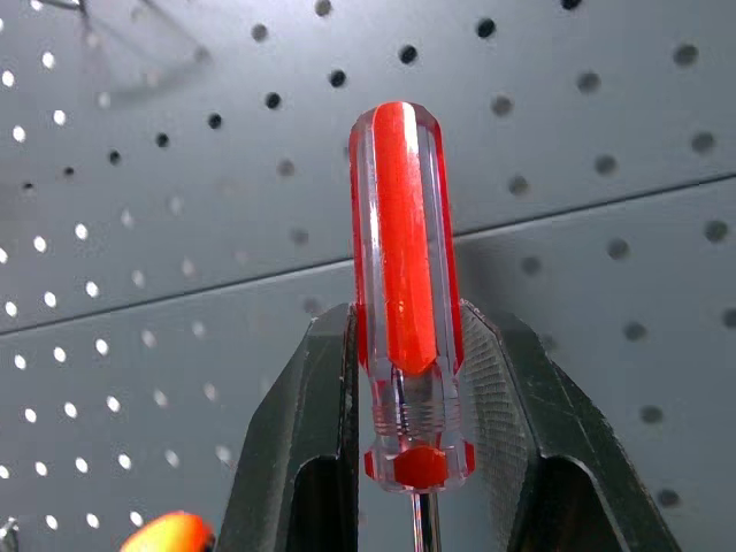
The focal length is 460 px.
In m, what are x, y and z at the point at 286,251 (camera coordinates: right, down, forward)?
(-0.034, -0.011, 0.194)

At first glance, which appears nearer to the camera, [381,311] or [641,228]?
[381,311]

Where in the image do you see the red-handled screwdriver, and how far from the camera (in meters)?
(401, 301), 0.100 meters

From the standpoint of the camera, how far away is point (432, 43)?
6.88 inches

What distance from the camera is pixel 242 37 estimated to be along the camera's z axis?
197 millimetres

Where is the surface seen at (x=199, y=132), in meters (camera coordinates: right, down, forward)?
(-0.076, -0.066, 0.206)

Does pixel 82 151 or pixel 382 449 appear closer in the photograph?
pixel 382 449

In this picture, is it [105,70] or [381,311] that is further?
[105,70]

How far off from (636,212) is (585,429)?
4.60 inches

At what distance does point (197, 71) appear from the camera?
8.09 inches

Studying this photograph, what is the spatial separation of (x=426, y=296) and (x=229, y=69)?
158 millimetres

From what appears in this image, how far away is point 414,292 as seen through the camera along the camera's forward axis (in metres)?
0.100

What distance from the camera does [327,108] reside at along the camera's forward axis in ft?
0.616

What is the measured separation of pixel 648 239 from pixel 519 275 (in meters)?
0.044

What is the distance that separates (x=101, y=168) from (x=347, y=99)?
5.05 inches

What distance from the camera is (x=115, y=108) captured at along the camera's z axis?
8.57 inches

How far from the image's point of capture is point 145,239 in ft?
0.700

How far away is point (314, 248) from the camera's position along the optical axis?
7.50 inches
